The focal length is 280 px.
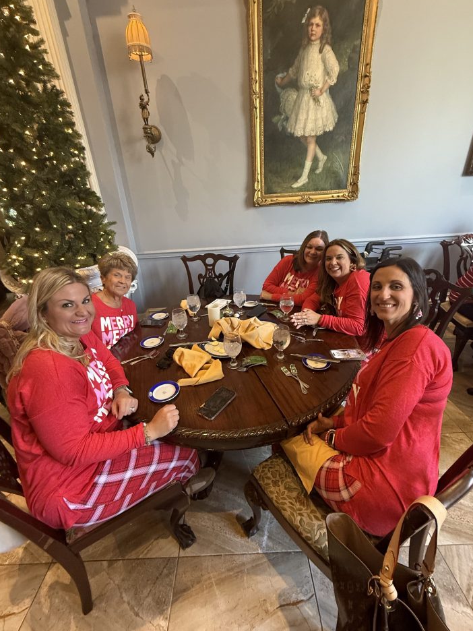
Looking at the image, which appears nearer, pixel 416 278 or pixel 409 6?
pixel 416 278

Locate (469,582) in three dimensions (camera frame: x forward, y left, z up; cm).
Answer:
(130, -106, -121)

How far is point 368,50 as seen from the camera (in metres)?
2.52

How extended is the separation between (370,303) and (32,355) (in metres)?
1.29

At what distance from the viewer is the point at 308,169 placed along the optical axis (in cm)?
294

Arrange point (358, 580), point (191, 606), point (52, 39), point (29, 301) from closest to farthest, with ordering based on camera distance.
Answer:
point (358, 580) → point (29, 301) → point (191, 606) → point (52, 39)

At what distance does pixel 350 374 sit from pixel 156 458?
946 millimetres

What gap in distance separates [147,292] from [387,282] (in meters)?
2.98

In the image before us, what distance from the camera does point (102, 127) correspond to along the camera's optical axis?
8.67 ft

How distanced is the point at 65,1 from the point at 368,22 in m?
2.60

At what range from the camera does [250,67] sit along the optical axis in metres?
2.57

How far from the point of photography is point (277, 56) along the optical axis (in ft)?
8.28

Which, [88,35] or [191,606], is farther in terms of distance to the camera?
[88,35]

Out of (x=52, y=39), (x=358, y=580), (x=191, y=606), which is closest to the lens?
(x=358, y=580)

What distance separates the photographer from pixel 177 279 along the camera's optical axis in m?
3.47

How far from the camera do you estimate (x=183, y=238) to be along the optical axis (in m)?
3.25

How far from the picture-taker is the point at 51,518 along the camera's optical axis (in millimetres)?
1019

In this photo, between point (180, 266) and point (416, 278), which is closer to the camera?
point (416, 278)

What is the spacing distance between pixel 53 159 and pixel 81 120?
67cm

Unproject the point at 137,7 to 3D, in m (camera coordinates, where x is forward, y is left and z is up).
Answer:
(2.40, 0.87, 2.69)

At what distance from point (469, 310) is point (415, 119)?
6.60 ft

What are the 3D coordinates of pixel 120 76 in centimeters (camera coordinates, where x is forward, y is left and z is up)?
(260, 109, 225)

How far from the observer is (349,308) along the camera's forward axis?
180 centimetres
